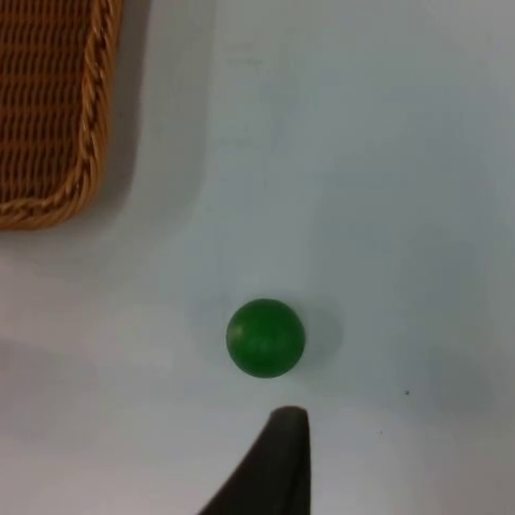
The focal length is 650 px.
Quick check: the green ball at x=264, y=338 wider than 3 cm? Yes
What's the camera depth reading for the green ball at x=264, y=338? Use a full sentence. The range from the camera to the green ball at x=264, y=338 is 34.7 cm.
